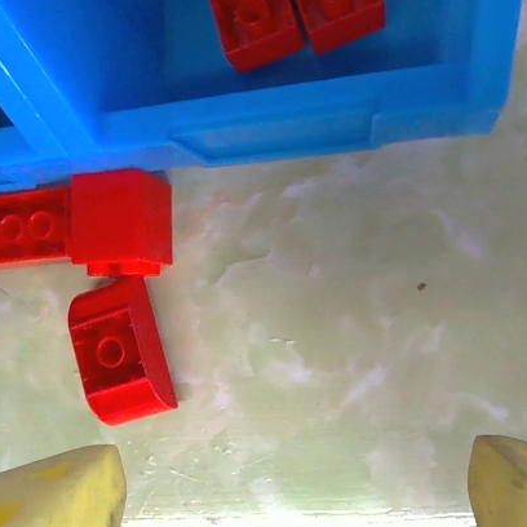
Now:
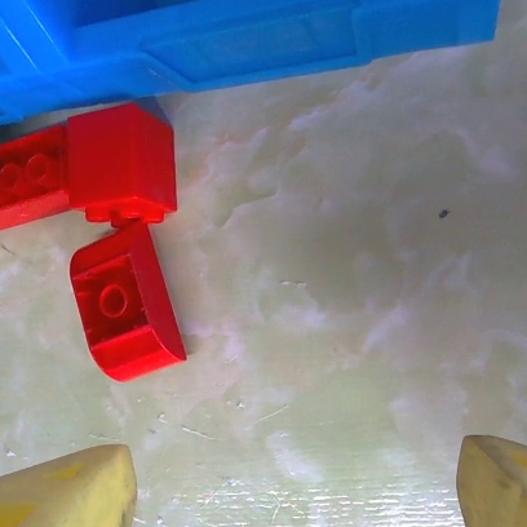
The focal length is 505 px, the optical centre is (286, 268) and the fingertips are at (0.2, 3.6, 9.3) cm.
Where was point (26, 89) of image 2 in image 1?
[46, 167]
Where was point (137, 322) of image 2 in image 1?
[134, 373]
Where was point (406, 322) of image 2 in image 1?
[383, 382]
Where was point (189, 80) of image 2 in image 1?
[206, 158]
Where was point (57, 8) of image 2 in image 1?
[87, 97]
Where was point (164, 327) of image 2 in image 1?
[159, 377]
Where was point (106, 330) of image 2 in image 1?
[102, 378]
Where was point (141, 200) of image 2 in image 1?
[143, 261]
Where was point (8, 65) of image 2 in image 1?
[33, 146]
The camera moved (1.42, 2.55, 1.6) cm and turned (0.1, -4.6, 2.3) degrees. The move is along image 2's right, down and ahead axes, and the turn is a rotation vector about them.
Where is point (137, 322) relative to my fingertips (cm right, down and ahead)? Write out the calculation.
Match in image 1: (134, 373)
Lens distortion: small
Without the rotation = (134, 373) rotated by (-0.1, 4.6, -2.3) degrees = (181, 377)
Disparity in y = 377 − 322 = 55 px
Pixels from centre = 377 − 268 = 109 px
Depth = (focal length × move down − pixels from centre × move ahead) / disparity = (505 × 2.55 − 109 × 1.6) / 55 = (1287.75 − 174.4) / 55 = 1113.35 / 55 = 20.2 cm
Right of the camera = (x − centre x) × depth / focal length = (137 − 286) × 20.2 / 505 = -6.0 cm
Down from the camera = (y − centre y) × depth / focal length = (322 − 268) × 20.2 / 505 = 2.2 cm
Offset = (right, down, depth) − fingertips = (-6.0, 2.2, 20.2) − (0.2, 3.6, 9.3) = (-6.2, -1.4, 10.9) cm
If I closed now, would that point be between the fingertips? no
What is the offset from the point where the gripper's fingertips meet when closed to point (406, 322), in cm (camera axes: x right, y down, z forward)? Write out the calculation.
Match in image 1: (383, 382)
Lens distortion: small
Without the rotation = (383, 382) rotated by (-0.1, 4.6, -2.3) degrees = (430, 380)
Disparity in y = 380 − 322 = 58 px
Pixels from centre = 380 − 268 = 112 px
Depth = (focal length × move down − pixels from centre × move ahead) / disparity = (505 × 2.55 − 112 × 1.6) / 58 = (1287.75 − 179.2) / 58 = 1108.55 / 58 = 19.1 cm
Right of the camera = (x − centre x) × depth / focal length = (406 − 286) × 19.1 / 505 = 4.5 cm
Down from the camera = (y − centre y) × depth / focal length = (322 − 268) × 19.1 / 505 = 2.0 cm
Offset = (right, down, depth) − fingertips = (4.5, 2.0, 19.1) − (0.2, 3.6, 9.3) = (4.3, -1.6, 9.8) cm
If I closed now, would that point be between the fingertips? no
